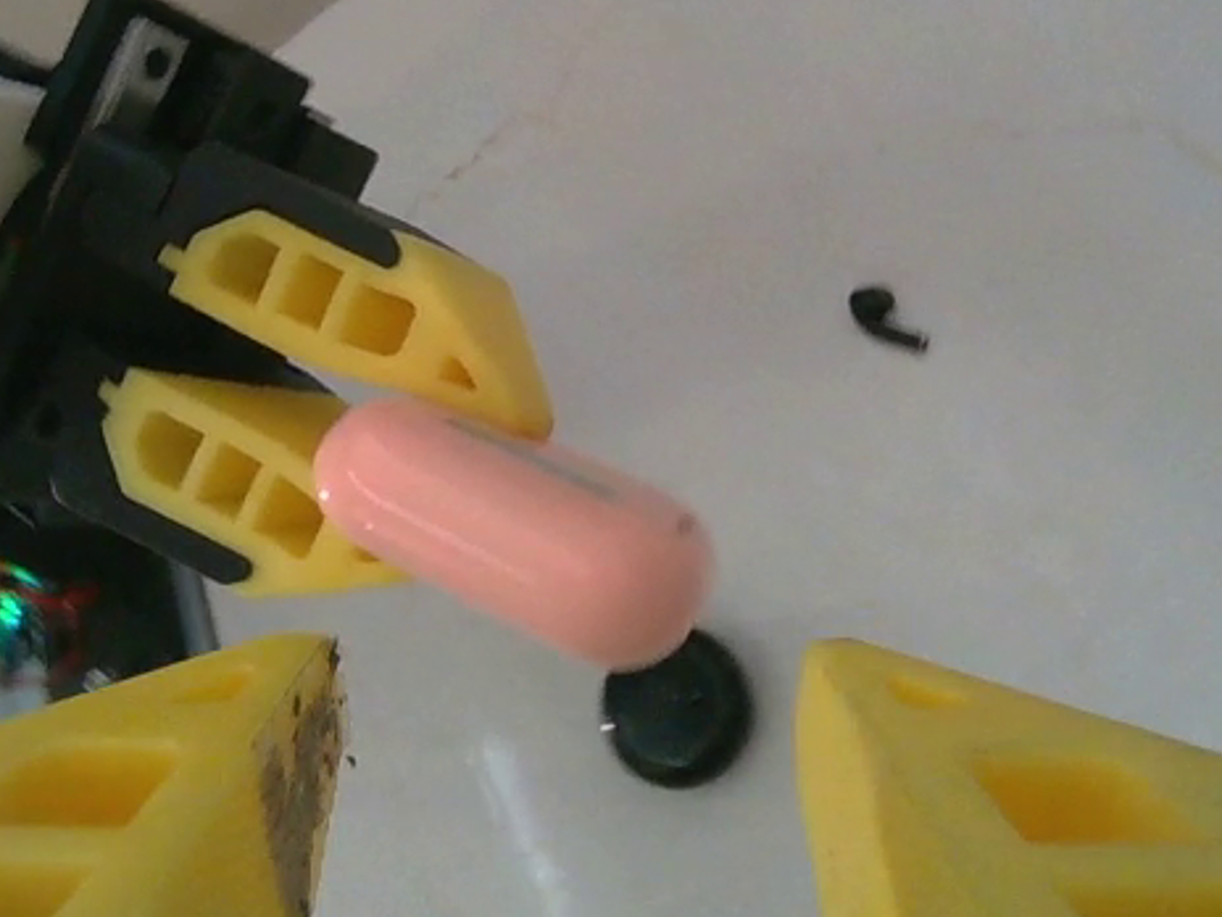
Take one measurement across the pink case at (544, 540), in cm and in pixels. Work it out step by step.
Physical size ≈ 5.7 cm
Endpoints: (326, 438), (696, 611)
Apparent size = √((696 − 326)² + (611 − 438)²) = 408 px
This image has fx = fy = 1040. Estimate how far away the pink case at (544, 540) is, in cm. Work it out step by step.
Depth = focal length × physical size / apparent size = 1040 × 5.7 / 408 = 14.5 cm
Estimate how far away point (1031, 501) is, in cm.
31.8
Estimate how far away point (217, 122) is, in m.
0.193
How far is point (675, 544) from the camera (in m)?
0.142
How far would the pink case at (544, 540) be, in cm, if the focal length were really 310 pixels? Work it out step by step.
Depth = focal length × physical size / apparent size = 310 × 5.7 / 408 = 4.3 cm
